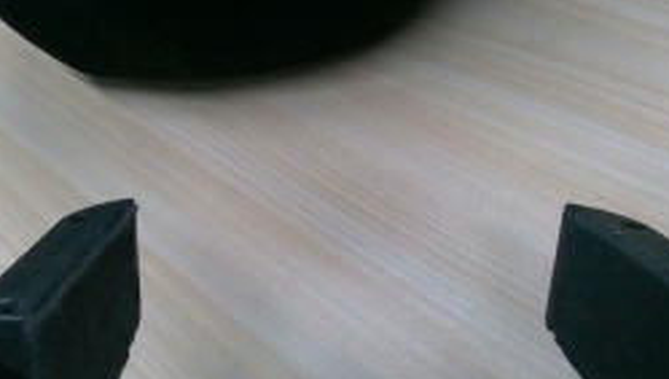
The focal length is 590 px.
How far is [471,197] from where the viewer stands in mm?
150

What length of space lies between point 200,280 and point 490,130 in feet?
0.288

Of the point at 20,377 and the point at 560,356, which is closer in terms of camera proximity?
the point at 20,377

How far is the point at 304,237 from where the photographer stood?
5.74 inches

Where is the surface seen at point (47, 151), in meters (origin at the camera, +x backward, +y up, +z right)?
(-0.170, 0.011, -0.087)

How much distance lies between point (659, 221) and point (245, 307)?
0.326 feet

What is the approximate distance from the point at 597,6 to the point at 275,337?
0.488 feet

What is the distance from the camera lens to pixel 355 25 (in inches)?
6.91

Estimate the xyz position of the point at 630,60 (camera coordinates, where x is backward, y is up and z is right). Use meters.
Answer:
(-0.178, 0.038, 0.086)

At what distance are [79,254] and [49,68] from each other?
0.493ft

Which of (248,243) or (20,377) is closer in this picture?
(20,377)

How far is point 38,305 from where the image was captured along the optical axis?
0.060 metres

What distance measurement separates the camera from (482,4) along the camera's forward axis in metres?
0.199

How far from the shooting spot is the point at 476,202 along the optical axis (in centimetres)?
14.9

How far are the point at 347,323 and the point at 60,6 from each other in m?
0.111

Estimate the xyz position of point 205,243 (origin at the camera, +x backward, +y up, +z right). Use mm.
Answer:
(-147, -14, -33)

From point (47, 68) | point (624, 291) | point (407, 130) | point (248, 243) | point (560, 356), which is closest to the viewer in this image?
point (624, 291)

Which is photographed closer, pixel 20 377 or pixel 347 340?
pixel 20 377

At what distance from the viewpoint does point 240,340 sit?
13.0cm

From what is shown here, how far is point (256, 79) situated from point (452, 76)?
6.0 centimetres

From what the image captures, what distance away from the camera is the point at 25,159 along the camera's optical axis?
6.65 inches

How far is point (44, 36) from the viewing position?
0.163 meters

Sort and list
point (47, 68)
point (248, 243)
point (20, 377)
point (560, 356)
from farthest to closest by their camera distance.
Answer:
point (47, 68)
point (248, 243)
point (560, 356)
point (20, 377)
